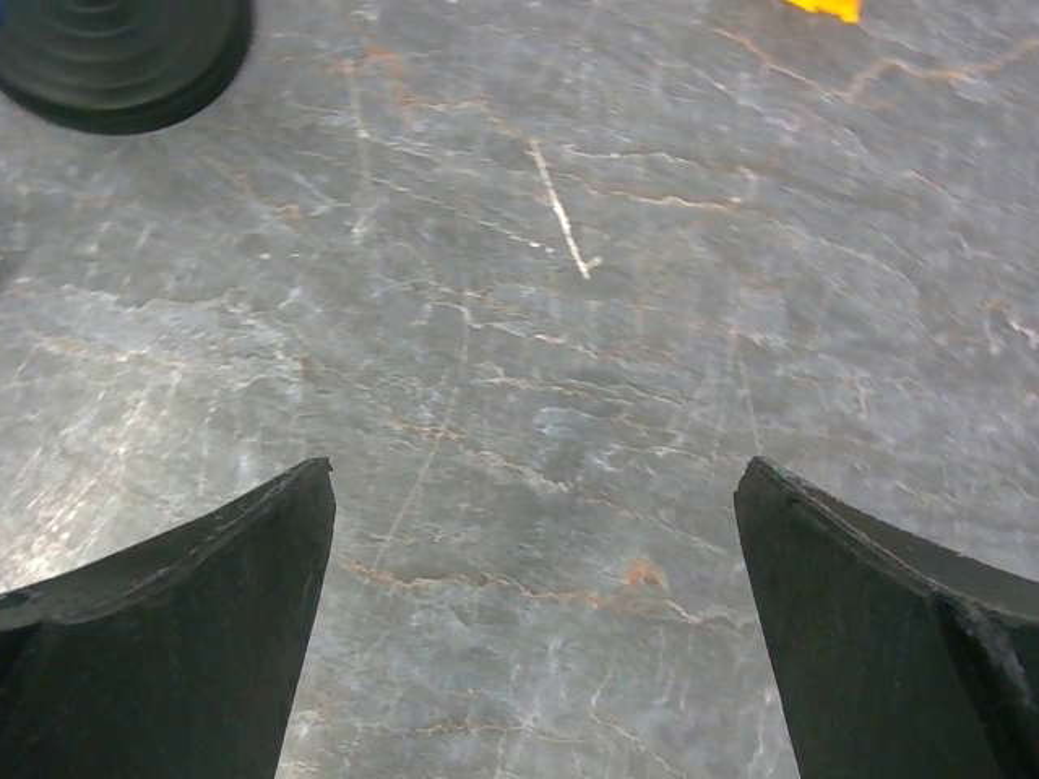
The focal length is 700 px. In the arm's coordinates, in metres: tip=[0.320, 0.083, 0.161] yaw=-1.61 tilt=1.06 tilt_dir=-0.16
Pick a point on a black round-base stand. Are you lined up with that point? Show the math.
Black round-base stand: at (112, 65)
Spot straight below the gripper: (463, 489)
Error right in the picture ≈ -0.144 m
Error up in the picture ≈ 0.164 m
Picture right, in the arm's axes = (cos(yaw), sin(yaw)) = (cos(-1.61), sin(-1.61)) = (-0.039, -0.999)
Picture up, in the arm's axes = (-sin(yaw), cos(yaw)) = (0.999, -0.039)
Move = error right × picture right + error up × picture up = -0.144 × (-0.039, -0.999) + 0.164 × (0.999, -0.039) = (0.169, 0.137) m
Target = tip + move = (0.320, 0.083) + (0.169, 0.137) = (0.489, 0.220) m
Distance to move = √(0.169² + 0.137²) = 0.218 m
Lined up (within 0.02 m)? 0.218 ≥ 0.02, so no
